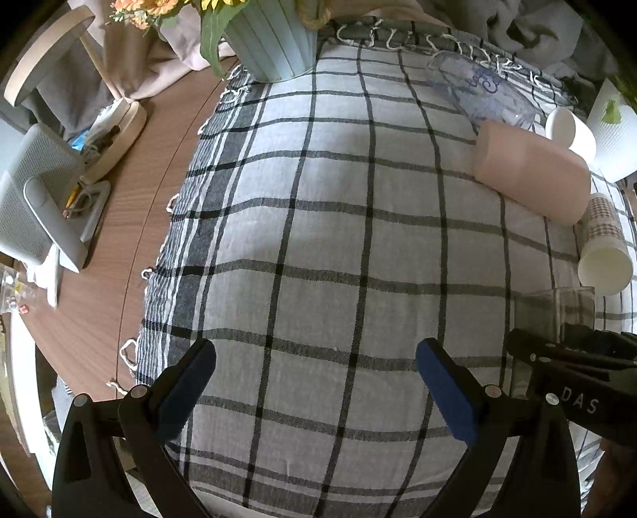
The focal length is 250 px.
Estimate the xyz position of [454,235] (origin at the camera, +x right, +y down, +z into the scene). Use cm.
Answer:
(10.7, -2.7, 16.6)

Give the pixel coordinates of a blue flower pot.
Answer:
(275, 40)

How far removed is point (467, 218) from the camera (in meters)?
0.168

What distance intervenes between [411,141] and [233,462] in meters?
0.319

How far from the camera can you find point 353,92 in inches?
8.82

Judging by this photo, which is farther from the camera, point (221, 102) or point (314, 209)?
point (221, 102)

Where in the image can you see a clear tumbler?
[477,92]

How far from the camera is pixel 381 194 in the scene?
18.2 cm

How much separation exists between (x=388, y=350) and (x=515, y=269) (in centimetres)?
12.7

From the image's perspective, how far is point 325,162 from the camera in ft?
0.648

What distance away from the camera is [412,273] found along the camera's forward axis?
0.164m

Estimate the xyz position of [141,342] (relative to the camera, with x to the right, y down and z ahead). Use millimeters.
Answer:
(-165, 68, 181)

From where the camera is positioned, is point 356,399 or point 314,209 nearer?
point 356,399

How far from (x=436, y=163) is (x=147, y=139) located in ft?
1.300

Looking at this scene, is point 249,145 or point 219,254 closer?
point 219,254

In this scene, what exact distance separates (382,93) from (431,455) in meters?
0.349

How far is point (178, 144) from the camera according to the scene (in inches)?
9.82

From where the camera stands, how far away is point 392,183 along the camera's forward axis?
0.184m

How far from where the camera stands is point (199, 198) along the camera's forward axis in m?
0.206
